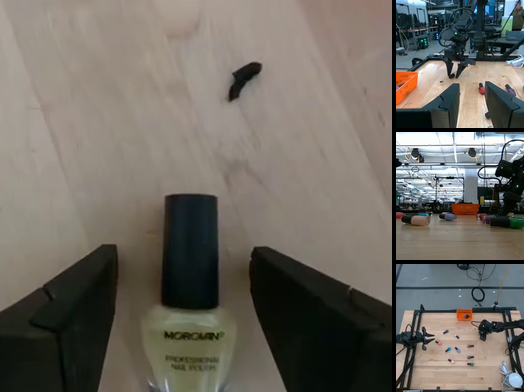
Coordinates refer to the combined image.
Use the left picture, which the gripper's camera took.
Estimate how much forward motion is left before the fingertips draw even with the small dark fleck seen at 243,80. Give it in cm. Round it. -> around 1 cm
Measure the gap from the fingertips to the pale yellow nail polish bottle seen at 180,308. Give it in cm. Round it. -> around 2 cm
For the hand to aim right at the small dark fleck seen at 243,80, up or down according to its camera? -> up
Would lining up on the small dark fleck seen at 243,80 mean heading right? Yes or no? -> yes
